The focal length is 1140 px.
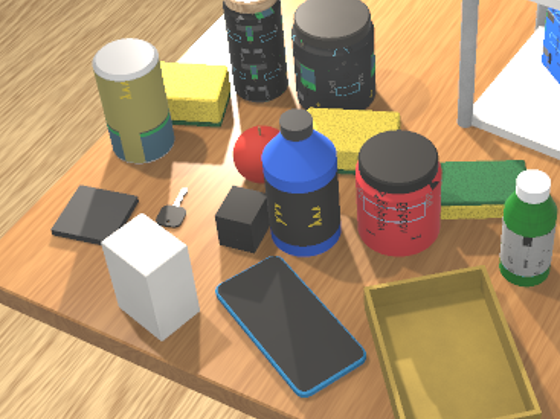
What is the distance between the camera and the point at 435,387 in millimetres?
990

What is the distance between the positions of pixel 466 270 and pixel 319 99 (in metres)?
0.280

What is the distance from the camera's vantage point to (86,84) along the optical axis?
2.759m

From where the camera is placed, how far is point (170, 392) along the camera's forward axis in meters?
2.131

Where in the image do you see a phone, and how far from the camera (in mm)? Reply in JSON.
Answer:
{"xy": [290, 326], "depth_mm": 1042}

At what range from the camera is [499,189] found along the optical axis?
111.4 centimetres

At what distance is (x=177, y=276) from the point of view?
1020mm

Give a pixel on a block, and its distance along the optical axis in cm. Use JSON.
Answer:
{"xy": [243, 220], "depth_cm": 109.2}

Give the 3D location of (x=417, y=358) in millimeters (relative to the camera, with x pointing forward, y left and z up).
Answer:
(1012, -122, -132)

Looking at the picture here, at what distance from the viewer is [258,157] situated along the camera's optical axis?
1142mm

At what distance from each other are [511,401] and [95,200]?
0.467m

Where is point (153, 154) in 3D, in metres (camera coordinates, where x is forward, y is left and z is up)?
(1.206, 0.132, 0.058)

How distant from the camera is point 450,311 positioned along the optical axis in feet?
3.428

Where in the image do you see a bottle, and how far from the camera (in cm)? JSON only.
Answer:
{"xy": [528, 230], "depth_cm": 100.5}

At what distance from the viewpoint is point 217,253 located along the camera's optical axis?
44.14 inches
